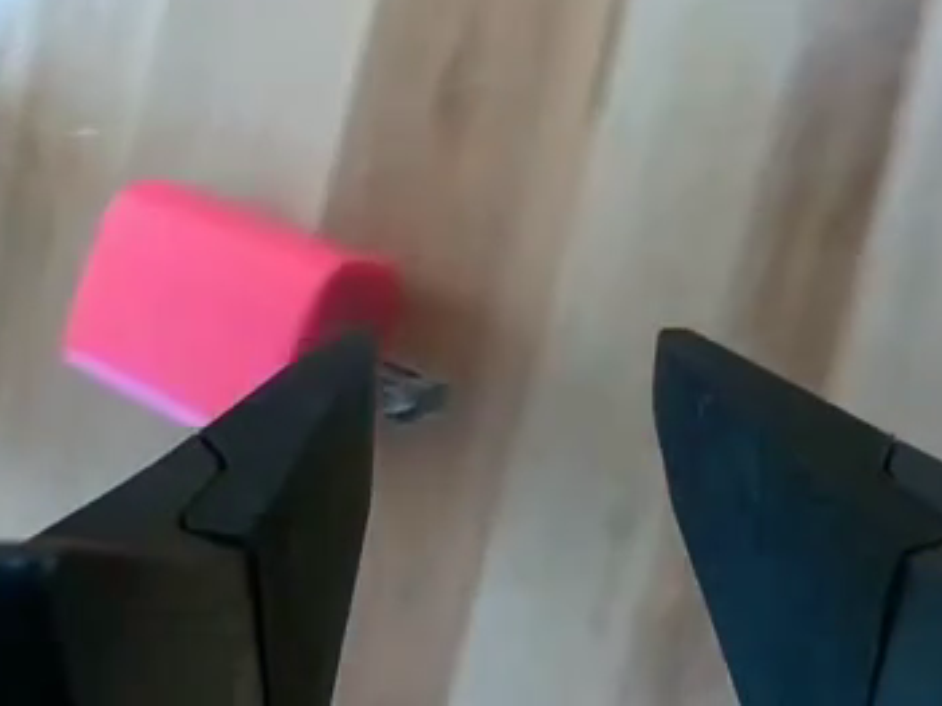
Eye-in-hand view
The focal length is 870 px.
(1) Do you know how far the fingertips are from the pink plug block? I need it in centimeters.
Solution: 4.6 centimetres
